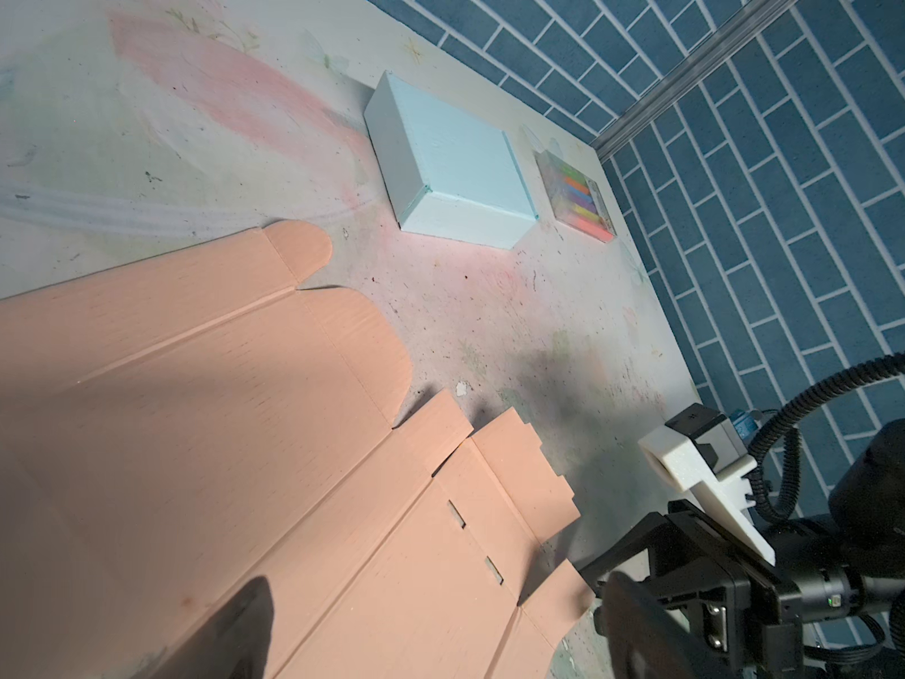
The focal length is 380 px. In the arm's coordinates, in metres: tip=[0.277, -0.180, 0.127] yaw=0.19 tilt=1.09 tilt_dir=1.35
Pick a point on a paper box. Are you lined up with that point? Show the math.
Paper box: at (191, 458)
Where the gripper would land if lowered vertically: (274, 590)
Error right in the image ≈ -0.047 m
Error up in the image ≈ 0.051 m
Image right, in the arm's axes = (cos(yaw), sin(yaw)) = (cos(0.19), sin(0.19)) = (0.982, 0.189)
Image up, in the arm's axes = (-sin(yaw), cos(yaw)) = (-0.189, 0.982)
Move = error right × image right + error up × image up = -0.047 × (0.982, 0.189) + 0.051 × (-0.189, 0.982) = (-0.056, 0.041) m
Target = tip + move = (0.277, -0.180) + (-0.056, 0.041) = (0.221, -0.139) m
Distance to move = √((-0.056)² + 0.041²) = 0.069 m
Lined up (within 0.02 m)? 0.069 ≥ 0.02, so no
